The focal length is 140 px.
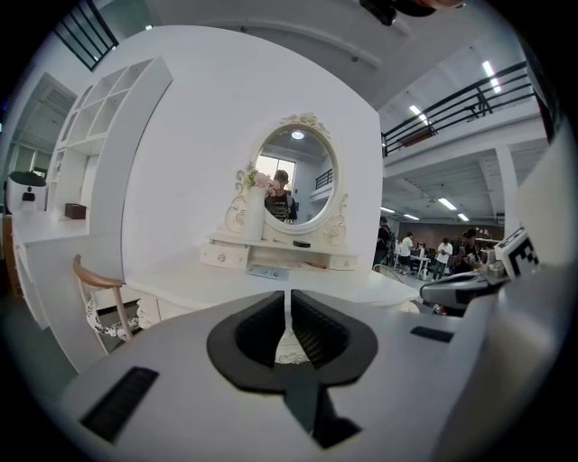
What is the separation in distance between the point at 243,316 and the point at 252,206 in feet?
1.767

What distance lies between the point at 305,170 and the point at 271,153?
0.209 m

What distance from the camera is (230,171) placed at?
0.619 m

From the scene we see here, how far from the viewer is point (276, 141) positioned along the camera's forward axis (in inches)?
26.62

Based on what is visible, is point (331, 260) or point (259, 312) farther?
point (331, 260)

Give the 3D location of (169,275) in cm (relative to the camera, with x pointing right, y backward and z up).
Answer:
(-31.8, -28.6, -12.8)

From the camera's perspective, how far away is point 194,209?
1.975 feet

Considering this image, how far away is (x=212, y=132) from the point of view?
23.28 inches

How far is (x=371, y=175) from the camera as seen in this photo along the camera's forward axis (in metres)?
0.820

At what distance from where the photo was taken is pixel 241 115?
0.607 metres

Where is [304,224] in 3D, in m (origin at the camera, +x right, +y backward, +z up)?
(0.087, -0.704, 0.020)

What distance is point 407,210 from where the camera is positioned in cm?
434.3

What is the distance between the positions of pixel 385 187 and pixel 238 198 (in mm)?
4351

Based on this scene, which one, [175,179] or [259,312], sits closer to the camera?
[259,312]

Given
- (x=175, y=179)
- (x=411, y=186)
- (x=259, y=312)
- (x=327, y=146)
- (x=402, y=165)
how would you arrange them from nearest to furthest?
(x=259, y=312)
(x=175, y=179)
(x=327, y=146)
(x=402, y=165)
(x=411, y=186)

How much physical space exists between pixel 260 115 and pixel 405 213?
6040 mm

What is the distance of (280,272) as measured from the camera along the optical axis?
49.4 cm

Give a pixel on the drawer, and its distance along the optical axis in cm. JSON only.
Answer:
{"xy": [222, 256], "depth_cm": 43.5}
